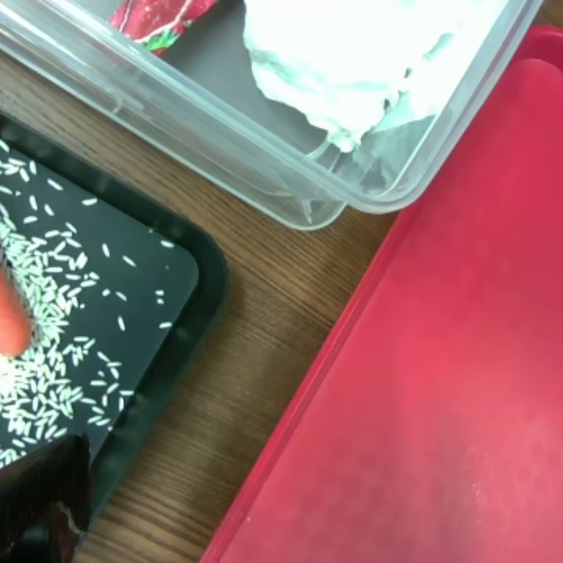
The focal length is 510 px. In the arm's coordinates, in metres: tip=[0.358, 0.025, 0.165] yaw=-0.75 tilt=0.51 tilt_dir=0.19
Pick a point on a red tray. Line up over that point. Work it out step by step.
Red tray: pixel (560, 315)
Where the gripper would land: (229, 332)
Offset right in the picture ~ 0.210 m
Offset up in the picture ~ 0.003 m
Picture right, in the arm's axes = (cos(yaw), sin(yaw)) = (cos(-0.75), sin(-0.75)) = (0.732, -0.682)
Picture up, in the arm's axes = (-sin(yaw), cos(yaw)) = (0.682, 0.732)
Move = offset right * picture right + offset up * picture up = 0.210 * (0.732, -0.682) + 0.003 * (0.682, 0.732) = (0.156, -0.141) m
Goal = tip + move = (0.358, 0.025) + (0.156, -0.141) = (0.514, -0.116) m
Length of the move = sqrt(0.156**2 + (-0.141)**2) = 0.210 m
Lined up before moving (within 0.02 m)? 0.210 >= 0.02, so no
